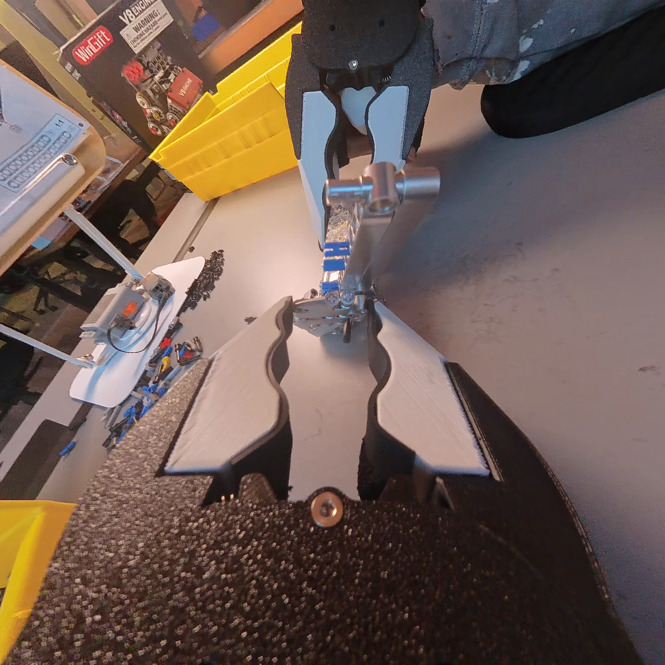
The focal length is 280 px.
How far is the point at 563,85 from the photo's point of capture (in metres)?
0.217

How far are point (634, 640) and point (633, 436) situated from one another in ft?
0.227

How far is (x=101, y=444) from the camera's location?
29.3cm

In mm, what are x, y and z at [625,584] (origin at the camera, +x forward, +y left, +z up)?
(100, -105, -90)

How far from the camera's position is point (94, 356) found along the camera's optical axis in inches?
15.91

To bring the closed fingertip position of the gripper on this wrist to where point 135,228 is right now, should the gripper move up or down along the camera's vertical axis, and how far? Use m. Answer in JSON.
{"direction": "up", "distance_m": 1.013}

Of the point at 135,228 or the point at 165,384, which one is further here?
the point at 135,228

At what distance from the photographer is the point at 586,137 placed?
0.207 metres

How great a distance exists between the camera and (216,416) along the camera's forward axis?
0.074 m

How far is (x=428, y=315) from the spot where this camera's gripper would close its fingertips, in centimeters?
7.8

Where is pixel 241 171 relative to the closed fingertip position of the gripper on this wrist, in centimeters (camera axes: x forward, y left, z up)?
(29.9, 14.7, 24.6)

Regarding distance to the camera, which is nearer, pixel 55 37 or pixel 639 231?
pixel 639 231

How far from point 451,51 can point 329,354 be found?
0.254 m

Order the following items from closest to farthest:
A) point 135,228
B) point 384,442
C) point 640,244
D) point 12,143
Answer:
point 384,442 < point 640,244 < point 12,143 < point 135,228

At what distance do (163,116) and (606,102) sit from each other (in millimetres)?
661

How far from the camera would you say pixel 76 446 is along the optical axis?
31.3 centimetres

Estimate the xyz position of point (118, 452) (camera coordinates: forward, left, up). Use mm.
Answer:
(65, 50, -28)

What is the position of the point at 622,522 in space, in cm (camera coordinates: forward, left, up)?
(10.8, -11.2, -7.3)

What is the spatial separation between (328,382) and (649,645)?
6.62 inches

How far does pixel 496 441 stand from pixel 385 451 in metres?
0.027

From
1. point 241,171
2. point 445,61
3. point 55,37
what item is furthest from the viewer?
point 55,37

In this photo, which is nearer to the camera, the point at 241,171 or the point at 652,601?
the point at 652,601

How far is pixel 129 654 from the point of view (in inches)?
1.46

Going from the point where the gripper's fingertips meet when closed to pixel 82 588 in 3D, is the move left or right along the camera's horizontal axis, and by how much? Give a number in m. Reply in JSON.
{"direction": "left", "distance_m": 0.041}

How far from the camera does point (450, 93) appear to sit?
328mm

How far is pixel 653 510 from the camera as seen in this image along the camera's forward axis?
0.106 meters

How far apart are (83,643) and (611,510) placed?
0.164 metres
